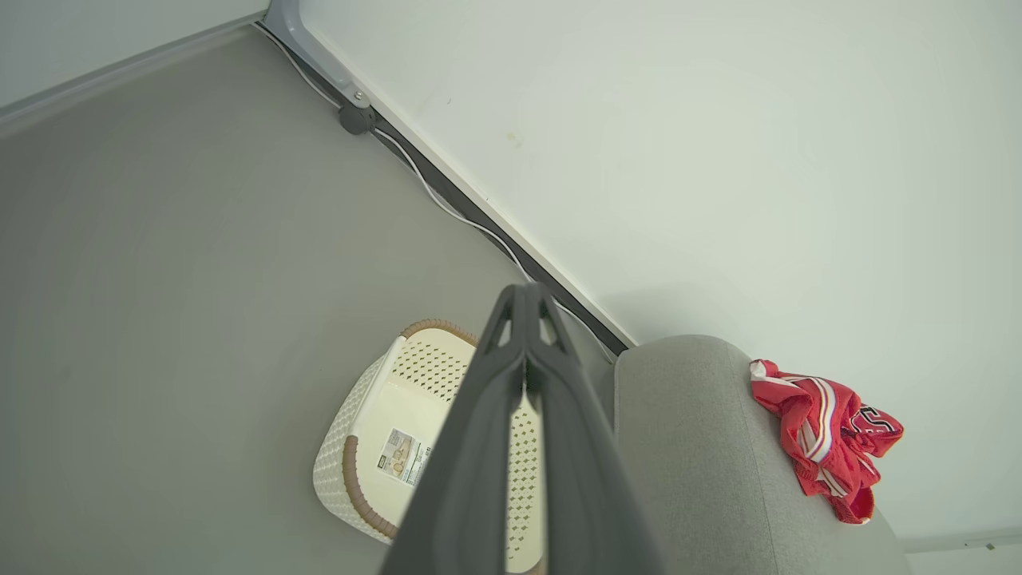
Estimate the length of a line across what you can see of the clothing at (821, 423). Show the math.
True size: about 12.4 cm
Endpoints: (793, 466), (847, 387)
Size in the image = sqrt((847 - 793)^2 + (466 - 387)^2) = 96 px
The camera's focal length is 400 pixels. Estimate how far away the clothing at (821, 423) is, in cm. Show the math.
Distance = focal length * true size / size in the image = 400 * 12.4 / 96 = 51.7 cm
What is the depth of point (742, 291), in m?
0.735
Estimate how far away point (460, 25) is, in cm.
51.7
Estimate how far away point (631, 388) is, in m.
0.654
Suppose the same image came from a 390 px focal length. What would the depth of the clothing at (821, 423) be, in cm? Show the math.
Distance = focal length * true size / size in the image = 390 * 12.4 / 96 = 50.4 cm
